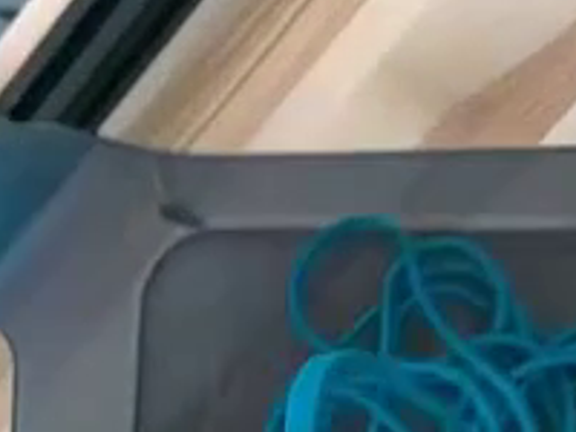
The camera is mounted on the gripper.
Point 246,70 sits 25 cm from the camera.
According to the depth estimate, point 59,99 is 25 cm from the camera.
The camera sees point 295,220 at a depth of 24 cm.
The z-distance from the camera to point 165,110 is 26 cm.
